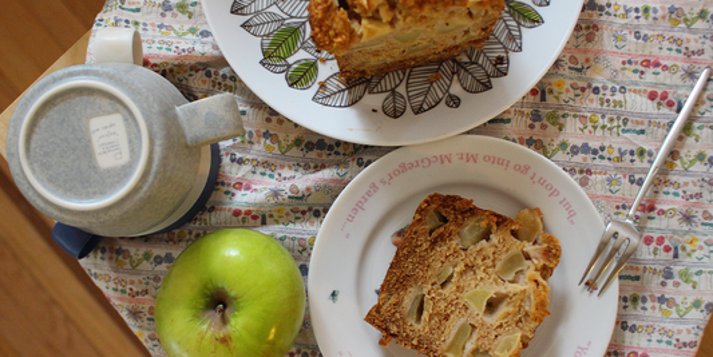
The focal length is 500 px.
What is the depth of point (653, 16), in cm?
28.5
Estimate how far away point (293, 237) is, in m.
0.291
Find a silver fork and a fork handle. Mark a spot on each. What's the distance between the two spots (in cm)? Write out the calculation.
Silver fork: pixel (628, 221), depth ≈ 27.2 cm
Fork handle: pixel (669, 141), depth ≈ 27.8 cm
Gap in the image plane ≈ 5.1 cm
Depth gap = 27.8 − 27.2 = 0.6 cm
Straight-line distance = √(gap in the image plane² + depth gap²) = √(5.1² + 0.6²) = 5.1 cm
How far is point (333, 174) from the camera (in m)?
0.290
